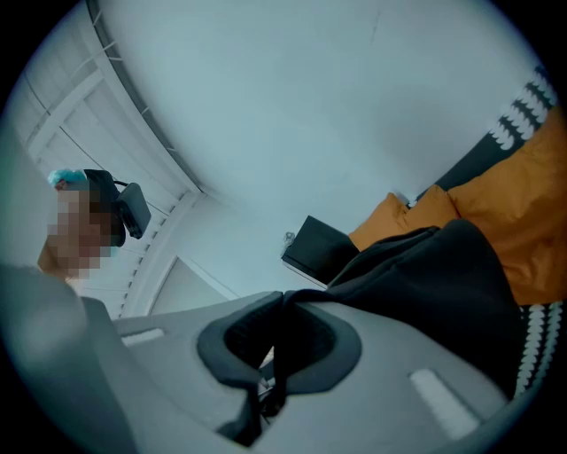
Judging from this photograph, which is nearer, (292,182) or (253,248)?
(292,182)

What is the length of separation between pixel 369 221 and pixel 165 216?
300.8cm

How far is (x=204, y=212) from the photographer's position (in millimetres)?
2201

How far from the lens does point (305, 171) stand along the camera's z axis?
32.07 inches

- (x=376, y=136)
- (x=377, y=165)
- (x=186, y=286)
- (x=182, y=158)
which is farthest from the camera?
(x=186, y=286)

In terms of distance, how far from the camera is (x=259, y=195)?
4.874 ft

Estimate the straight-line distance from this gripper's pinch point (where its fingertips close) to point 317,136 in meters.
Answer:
0.684

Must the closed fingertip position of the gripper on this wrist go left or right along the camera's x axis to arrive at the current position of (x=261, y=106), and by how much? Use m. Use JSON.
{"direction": "left", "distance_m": 0.106}

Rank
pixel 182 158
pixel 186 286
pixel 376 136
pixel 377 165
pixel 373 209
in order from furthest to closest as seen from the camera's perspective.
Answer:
pixel 186 286 → pixel 182 158 → pixel 373 209 → pixel 377 165 → pixel 376 136

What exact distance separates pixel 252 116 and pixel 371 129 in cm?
62.1

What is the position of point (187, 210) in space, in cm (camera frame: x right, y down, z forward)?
(-183.3, -28.9, 221.0)

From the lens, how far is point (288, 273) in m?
1.816

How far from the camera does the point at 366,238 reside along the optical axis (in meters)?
0.734

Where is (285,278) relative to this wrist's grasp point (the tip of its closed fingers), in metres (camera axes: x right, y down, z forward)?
(0.034, 0.693, 1.692)

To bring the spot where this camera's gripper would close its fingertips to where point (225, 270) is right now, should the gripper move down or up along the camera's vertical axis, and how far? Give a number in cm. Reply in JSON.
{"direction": "down", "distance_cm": 61.4}

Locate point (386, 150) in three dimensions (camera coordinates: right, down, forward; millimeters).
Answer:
(425, -312, 427)

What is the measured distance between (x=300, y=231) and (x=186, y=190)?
2402mm

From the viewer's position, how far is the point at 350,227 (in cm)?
106.8

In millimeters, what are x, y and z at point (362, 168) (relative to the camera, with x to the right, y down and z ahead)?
(387, -283, 569)

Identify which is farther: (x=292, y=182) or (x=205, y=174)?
(x=205, y=174)

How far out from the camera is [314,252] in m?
1.129

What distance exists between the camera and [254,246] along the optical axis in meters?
1.957

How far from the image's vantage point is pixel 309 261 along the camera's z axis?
1.102 meters

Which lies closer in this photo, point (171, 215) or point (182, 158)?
point (182, 158)

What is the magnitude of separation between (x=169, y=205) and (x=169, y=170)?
0.645m

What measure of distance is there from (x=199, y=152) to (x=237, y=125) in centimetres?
90.1

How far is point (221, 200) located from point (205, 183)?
0.476 metres
